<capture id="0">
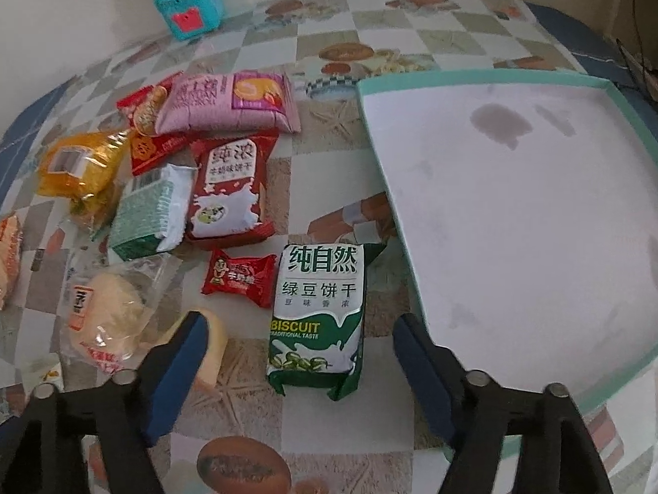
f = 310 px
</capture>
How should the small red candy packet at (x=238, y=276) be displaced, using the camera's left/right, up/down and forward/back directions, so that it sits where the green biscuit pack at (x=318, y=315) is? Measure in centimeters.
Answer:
4.0 centimeters to the right; 1.3 centimeters down; 2.9 centimeters back.
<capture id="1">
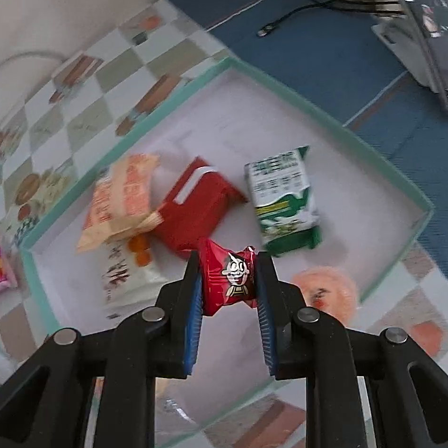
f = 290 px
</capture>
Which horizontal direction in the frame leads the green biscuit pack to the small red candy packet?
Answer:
Left.
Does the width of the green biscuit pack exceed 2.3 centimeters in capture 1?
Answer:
Yes.
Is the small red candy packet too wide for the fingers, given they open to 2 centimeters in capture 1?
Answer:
Yes.
